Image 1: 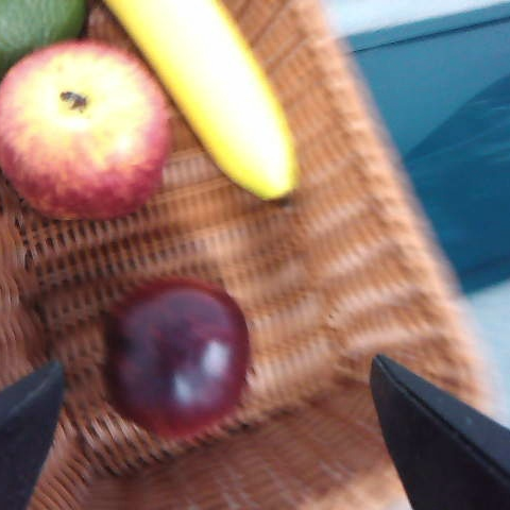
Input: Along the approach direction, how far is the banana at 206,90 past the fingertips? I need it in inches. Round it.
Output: 5 inches.
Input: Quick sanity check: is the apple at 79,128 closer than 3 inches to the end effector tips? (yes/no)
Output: no
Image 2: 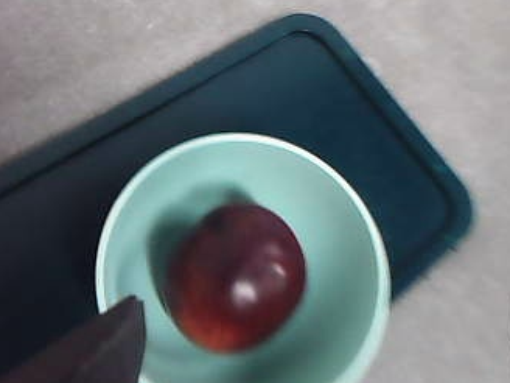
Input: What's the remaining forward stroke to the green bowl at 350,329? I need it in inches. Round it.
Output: 6 inches in the pointing direction.
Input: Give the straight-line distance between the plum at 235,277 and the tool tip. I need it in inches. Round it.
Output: 7 inches in a straight line.
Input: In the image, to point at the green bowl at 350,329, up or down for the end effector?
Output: Down from the camera's view.
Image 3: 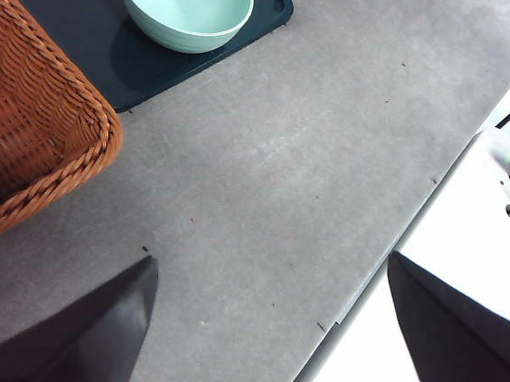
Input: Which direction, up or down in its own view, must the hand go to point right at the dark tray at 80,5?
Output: The answer is up.
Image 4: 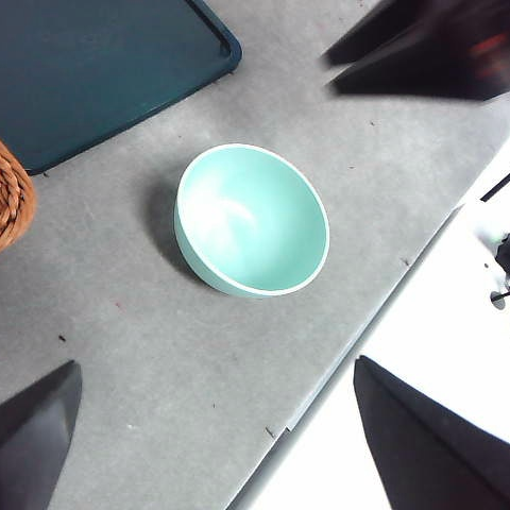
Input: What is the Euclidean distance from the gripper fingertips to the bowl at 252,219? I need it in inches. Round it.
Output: About 12 inches.
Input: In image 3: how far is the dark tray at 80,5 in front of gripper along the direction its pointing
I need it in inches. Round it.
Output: Around 12 inches to go.
